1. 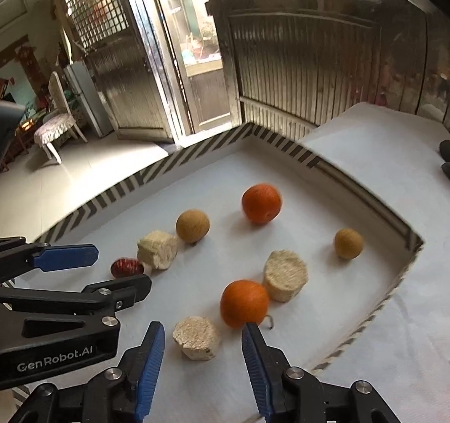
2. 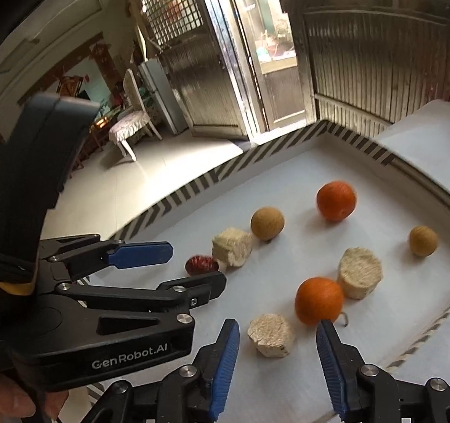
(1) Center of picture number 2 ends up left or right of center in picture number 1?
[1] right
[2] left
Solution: [2]
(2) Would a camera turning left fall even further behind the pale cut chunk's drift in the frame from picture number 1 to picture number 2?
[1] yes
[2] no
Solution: [1]
